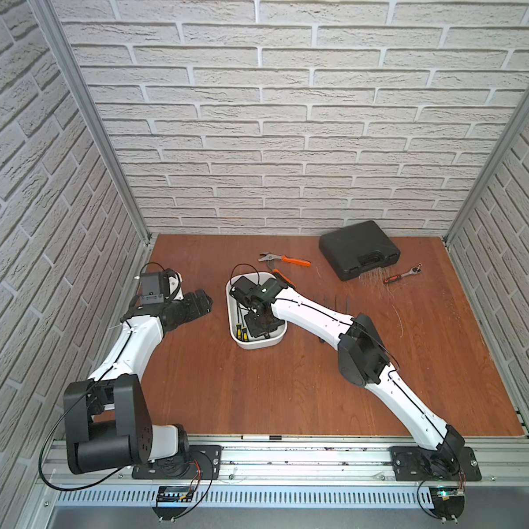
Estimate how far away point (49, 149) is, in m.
0.747
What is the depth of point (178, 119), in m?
0.921
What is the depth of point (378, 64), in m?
0.809
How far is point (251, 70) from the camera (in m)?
0.820
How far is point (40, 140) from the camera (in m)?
0.718
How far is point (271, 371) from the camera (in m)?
0.903
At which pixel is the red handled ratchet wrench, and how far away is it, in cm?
(415, 270), 111.5 cm
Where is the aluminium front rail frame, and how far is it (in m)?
(519, 486), 0.763 m
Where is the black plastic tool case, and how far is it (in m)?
(369, 247), 1.148 m
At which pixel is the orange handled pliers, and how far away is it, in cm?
(269, 256), 116.1 cm
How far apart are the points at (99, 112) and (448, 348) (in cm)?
122.1
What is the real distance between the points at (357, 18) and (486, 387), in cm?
98.9
